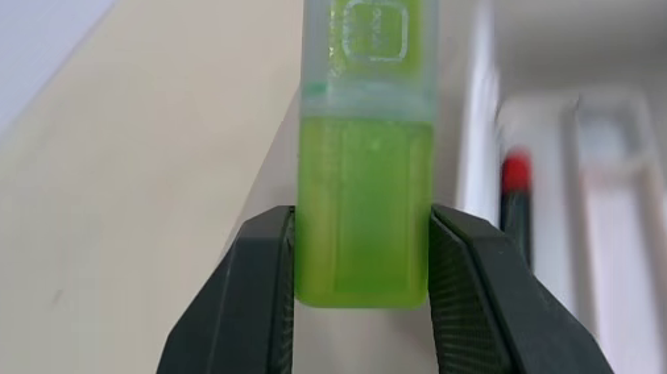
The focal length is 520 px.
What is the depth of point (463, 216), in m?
0.087
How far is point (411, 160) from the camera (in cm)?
9.1
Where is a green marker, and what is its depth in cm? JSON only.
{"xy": [368, 92], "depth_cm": 9.2}
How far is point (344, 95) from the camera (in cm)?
9.2
